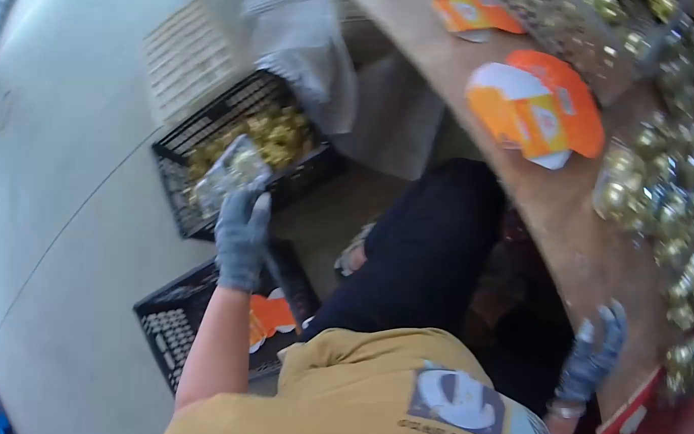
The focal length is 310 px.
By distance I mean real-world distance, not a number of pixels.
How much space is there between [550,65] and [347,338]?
1.630 ft

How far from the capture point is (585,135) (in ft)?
1.153

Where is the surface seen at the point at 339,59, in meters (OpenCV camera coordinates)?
(-0.015, -0.441, 0.799)

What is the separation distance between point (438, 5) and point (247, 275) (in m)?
0.500

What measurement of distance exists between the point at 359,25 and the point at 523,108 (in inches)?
26.46

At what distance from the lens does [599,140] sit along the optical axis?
0.352 meters

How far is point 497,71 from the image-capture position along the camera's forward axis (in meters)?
0.378

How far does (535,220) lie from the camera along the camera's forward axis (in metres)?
0.371

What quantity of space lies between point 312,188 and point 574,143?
0.711 m

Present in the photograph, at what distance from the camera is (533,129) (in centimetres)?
35.2

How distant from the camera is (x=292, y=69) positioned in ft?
2.265

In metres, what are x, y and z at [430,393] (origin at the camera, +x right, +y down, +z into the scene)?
(0.073, 0.148, 0.226)

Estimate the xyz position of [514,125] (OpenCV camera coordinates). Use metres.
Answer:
(0.224, -0.118, 0.358)

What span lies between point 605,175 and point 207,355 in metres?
0.601

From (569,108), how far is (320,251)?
0.791 metres

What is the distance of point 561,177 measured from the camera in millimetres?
362

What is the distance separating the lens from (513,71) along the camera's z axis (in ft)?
1.215

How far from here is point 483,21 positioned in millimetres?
394
